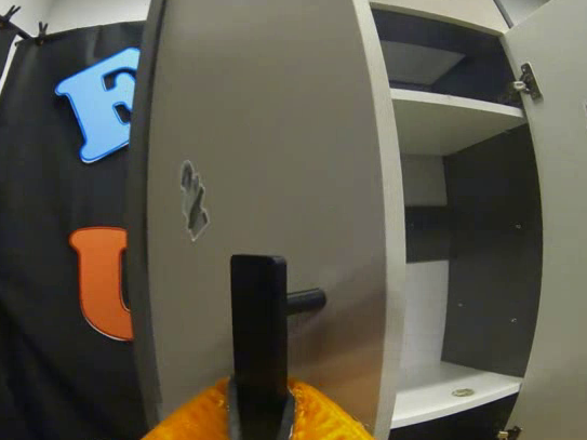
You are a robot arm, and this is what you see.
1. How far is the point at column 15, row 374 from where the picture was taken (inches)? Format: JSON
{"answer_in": 21}
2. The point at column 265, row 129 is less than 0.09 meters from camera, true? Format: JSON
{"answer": false}
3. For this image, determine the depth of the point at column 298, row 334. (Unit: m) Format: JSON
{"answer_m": 0.15}
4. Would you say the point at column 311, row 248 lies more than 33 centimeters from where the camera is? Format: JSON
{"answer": false}
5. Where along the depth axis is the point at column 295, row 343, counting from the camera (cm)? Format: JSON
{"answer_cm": 16}
